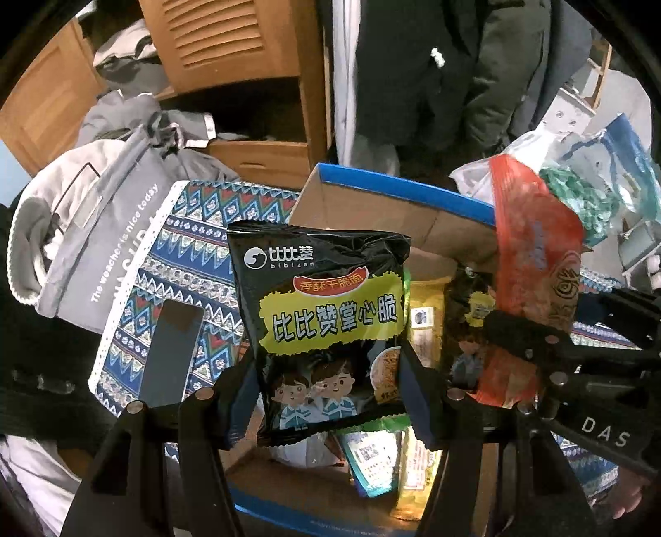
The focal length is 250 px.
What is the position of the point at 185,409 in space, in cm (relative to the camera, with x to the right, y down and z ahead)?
(-4.6, 4.2, 6.3)

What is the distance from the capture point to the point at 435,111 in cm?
37.1

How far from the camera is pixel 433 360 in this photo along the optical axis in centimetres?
17.4

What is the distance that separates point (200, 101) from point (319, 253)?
88.2 cm

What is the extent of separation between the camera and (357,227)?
304 mm

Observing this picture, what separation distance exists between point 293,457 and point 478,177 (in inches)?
20.11

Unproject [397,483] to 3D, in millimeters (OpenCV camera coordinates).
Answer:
(62, 186, 167)

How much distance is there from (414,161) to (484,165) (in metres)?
0.324

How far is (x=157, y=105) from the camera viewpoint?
1.479 ft

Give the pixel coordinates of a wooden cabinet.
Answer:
[247,62]

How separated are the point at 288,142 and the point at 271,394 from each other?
681mm

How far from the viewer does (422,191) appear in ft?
0.705

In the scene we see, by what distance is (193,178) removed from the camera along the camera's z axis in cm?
60.6

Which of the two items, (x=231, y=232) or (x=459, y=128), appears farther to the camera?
(x=459, y=128)

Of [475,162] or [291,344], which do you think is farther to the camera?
[475,162]

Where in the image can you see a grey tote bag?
(90,256)

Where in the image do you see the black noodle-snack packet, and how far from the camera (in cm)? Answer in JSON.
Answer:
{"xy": [326, 331], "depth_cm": 10.3}

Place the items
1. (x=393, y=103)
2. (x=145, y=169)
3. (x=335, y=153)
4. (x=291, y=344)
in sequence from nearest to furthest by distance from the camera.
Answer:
(x=291, y=344) → (x=145, y=169) → (x=393, y=103) → (x=335, y=153)

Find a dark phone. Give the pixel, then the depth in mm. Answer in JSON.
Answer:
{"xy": [171, 355], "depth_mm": 272}

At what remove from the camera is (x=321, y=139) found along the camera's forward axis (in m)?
0.636

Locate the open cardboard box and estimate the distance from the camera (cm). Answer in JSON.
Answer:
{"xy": [372, 207], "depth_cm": 26.0}

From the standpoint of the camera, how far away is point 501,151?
0.352m
